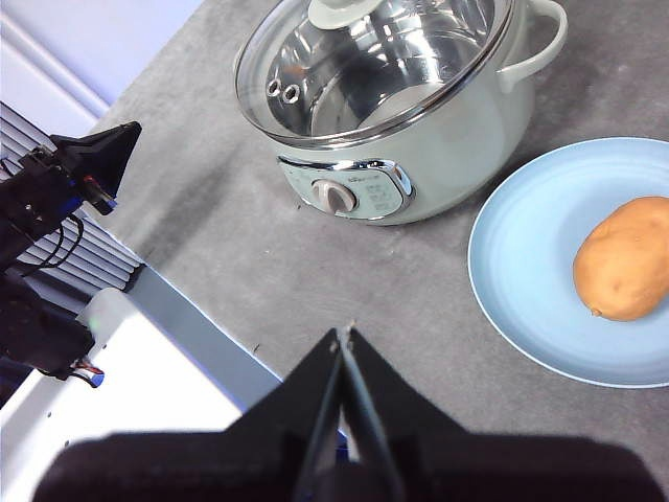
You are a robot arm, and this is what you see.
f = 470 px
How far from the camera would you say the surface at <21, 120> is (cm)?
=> The depth is 125.6 centimeters.
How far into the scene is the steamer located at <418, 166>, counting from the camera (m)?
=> Roughly 0.363 meters from the viewpoint.
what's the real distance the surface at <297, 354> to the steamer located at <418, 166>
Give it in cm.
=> approx 20.4 centimeters
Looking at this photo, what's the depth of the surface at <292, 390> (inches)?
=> Around 3.7 inches.
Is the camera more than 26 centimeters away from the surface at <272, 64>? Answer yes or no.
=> yes
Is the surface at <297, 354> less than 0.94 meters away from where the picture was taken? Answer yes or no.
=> yes
